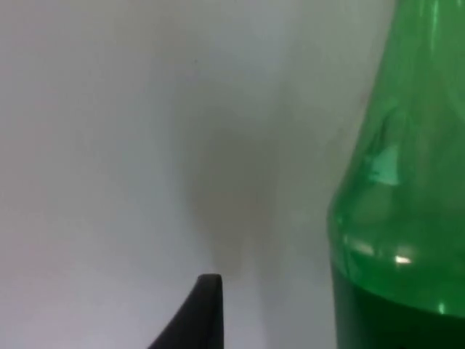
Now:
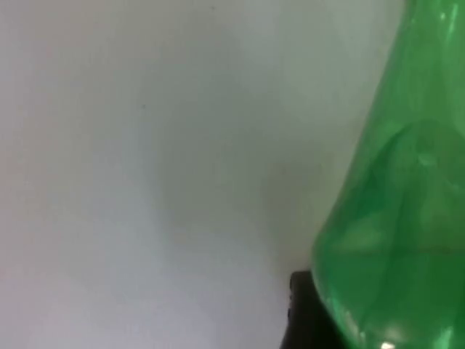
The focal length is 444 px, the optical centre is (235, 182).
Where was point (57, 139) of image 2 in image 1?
[126, 82]
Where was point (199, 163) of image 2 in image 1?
[243, 115]
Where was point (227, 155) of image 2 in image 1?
[267, 111]
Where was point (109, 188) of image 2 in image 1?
[164, 130]
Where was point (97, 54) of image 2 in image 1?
[170, 12]
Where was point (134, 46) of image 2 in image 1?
[202, 10]
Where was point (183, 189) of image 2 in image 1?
[227, 137]
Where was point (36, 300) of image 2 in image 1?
[86, 225]
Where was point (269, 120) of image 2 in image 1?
[306, 84]
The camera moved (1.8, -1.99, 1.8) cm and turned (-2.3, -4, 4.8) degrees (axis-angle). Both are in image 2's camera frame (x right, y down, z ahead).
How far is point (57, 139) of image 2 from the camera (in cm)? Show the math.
In image 1: (126, 82)
Lens distortion: small
Corrected for the turn = (126, 82) rotated by (2.3, 4, -4.8) degrees = (149, 73)
Disparity in x = 149 - 57 = 92 px
Pixels from centre = 149 - 235 = -86 px
Depth = (focal length * move right - pixels from centre * move ahead) / disparity = (444 * 1.8 - (-86) * 1.8) / 92 = (799.2 - (-154.8)) / 92 = 954 / 92 = 10.4 cm
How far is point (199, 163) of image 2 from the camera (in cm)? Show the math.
In image 1: (243, 115)
Lens distortion: small
Corrected for the turn = (243, 115) rotated by (2.3, 4, -4.8) degrees = (268, 95)
Disparity in x = 268 - 199 = 69 px
Pixels from centre = 268 - 235 = 33 px
Depth = (focal length * move right - pixels from centre * move ahead) / disparity = (444 * 1.8 - 33 * 1.8) / 69 = (799.2 - 59.4) / 69 = 739.8 / 69 = 10.7 cm
